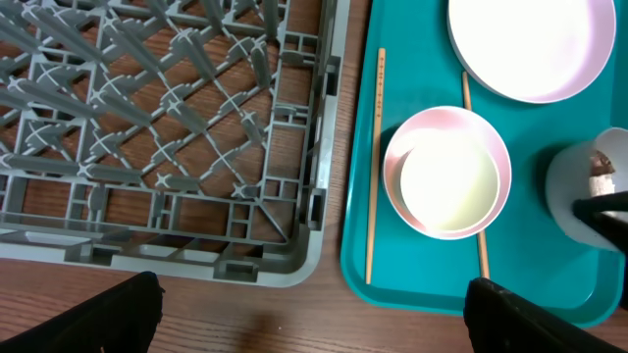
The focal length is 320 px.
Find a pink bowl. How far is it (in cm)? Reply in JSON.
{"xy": [444, 118], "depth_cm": 28.8}
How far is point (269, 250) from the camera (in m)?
0.287
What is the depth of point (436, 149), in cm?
29.1
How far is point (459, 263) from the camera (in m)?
0.329
